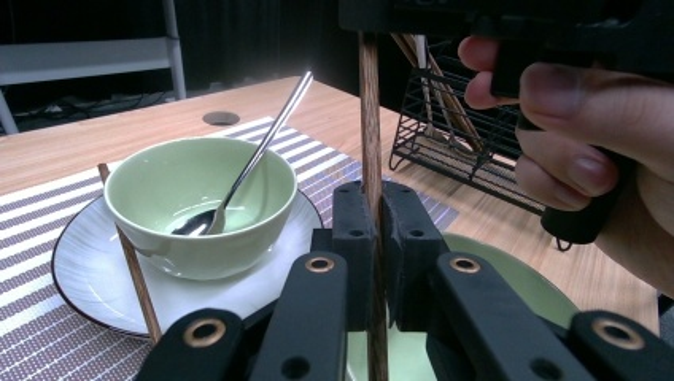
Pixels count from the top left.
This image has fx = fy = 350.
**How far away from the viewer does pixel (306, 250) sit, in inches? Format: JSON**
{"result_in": 10.6}

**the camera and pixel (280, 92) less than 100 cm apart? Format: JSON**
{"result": true}

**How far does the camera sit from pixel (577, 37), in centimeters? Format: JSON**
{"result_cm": 8.8}

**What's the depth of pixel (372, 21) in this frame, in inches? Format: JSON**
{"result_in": 4.3}

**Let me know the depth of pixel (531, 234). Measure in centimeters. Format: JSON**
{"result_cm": 35.9}

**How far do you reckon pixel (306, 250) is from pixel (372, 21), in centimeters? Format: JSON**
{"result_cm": 19.1}

